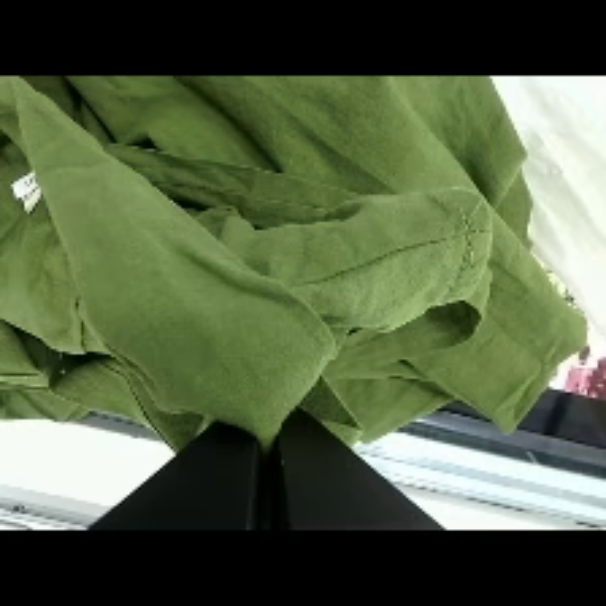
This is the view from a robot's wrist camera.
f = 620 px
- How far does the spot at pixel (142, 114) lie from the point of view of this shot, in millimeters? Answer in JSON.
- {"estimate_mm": 341}
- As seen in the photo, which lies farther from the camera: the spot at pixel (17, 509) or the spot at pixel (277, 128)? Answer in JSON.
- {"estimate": "spot at pixel (17, 509)"}
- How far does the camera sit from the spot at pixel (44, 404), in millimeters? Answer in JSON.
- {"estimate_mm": 448}
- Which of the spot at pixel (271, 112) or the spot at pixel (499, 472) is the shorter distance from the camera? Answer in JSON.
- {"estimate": "spot at pixel (271, 112)"}
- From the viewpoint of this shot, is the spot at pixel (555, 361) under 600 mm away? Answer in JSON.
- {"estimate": true}
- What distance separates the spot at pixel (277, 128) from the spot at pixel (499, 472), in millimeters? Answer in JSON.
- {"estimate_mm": 312}
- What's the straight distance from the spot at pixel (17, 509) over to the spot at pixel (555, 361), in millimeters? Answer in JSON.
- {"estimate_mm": 406}
